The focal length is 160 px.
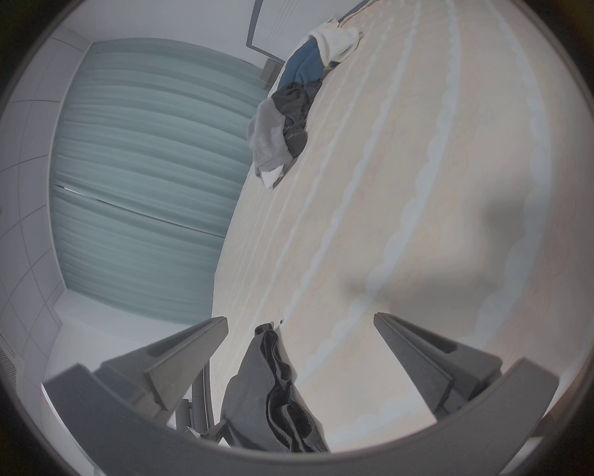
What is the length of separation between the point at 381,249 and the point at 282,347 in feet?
0.578

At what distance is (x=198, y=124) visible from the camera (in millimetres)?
1084

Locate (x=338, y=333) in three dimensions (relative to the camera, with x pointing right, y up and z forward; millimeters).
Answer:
(37, -84, 128)

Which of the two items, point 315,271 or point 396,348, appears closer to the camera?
point 396,348

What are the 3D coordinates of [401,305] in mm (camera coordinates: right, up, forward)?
(70, -44, 91)

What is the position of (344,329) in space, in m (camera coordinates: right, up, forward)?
(0.041, -0.078, 0.124)

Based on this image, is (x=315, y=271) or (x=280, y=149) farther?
(x=280, y=149)

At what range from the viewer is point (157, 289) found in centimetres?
157.3

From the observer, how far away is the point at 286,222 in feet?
0.926

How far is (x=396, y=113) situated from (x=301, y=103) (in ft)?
1.035

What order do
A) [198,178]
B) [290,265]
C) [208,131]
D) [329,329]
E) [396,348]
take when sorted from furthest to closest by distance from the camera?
1. [198,178]
2. [208,131]
3. [290,265]
4. [329,329]
5. [396,348]

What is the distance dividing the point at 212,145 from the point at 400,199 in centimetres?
160.8

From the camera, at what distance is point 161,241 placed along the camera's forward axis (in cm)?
138.9

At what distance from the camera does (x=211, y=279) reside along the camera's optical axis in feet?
5.908

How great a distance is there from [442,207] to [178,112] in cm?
178.5

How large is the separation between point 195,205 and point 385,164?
167.7 centimetres

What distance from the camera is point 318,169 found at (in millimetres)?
232

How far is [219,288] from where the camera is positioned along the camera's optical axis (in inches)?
35.99

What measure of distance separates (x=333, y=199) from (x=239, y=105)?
159.4 cm

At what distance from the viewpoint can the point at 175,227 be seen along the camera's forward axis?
55.11 inches

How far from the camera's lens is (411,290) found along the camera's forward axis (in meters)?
0.088

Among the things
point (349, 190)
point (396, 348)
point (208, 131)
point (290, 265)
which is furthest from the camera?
point (208, 131)

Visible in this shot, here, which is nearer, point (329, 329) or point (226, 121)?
point (329, 329)
